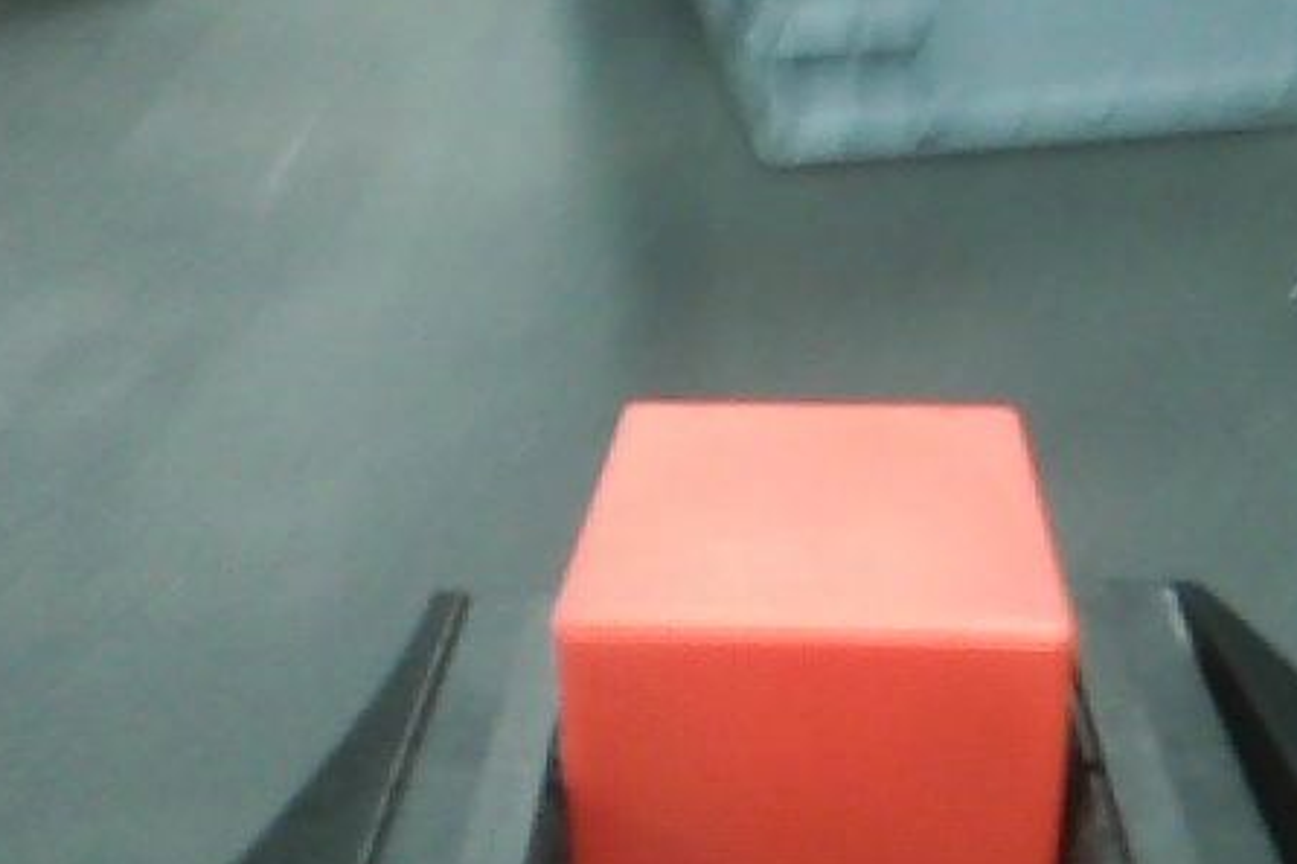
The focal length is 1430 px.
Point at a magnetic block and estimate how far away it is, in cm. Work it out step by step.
Pixel: (815, 632)
Edge pixels: (562, 714), (1068, 714)
Span in the image = 1068 − 562 = 506 px
Actual span ≈ 3.2 cm
Depth = focal length × actual span / span in the image = 1430 × 3.2 / 506 = 9.0 cm
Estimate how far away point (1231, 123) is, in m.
0.821
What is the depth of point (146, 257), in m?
0.701
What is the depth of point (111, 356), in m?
0.624
